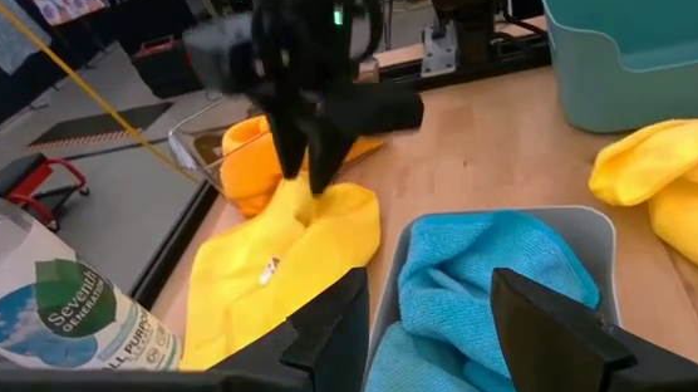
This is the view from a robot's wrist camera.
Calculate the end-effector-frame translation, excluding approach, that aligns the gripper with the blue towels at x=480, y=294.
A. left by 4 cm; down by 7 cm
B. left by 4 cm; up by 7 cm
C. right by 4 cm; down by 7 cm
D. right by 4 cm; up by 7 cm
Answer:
C
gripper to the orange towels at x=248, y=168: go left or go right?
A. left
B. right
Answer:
A
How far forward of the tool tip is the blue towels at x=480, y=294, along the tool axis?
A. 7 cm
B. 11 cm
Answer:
B
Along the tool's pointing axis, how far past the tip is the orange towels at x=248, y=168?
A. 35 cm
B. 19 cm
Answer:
A
